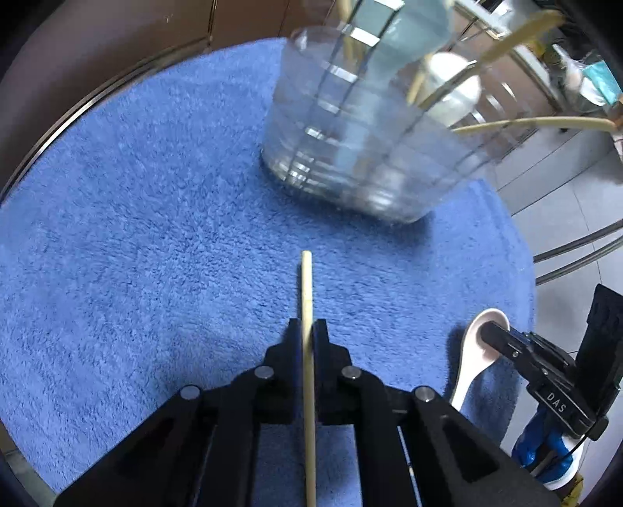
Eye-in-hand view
What's the camera depth reading for the spoon at [473, 359]? (Unit: centimetres) Number only.
Answer:
14.8
What's the camera depth reading for the spot at pixel [389, 176]? (Unit: centimetres) Number only.
Answer:
12.1
What's the camera depth reading for the single wooden chopstick at [307, 289]? (Unit: centimetres) Number only.
Answer:
13.2
What's the camera depth reading for the spot at pixel [185, 358]? (Unit: centimetres) Number only.
Answer:
10.6
What's the camera depth reading for the fuzzy blue mat at [156, 203]? (Unit: centimetres) Number only.
Answer:
12.5
What's the camera depth reading for the spot at pixel [289, 339]? (Unit: centimetres) Number only.
Answer:
10.4
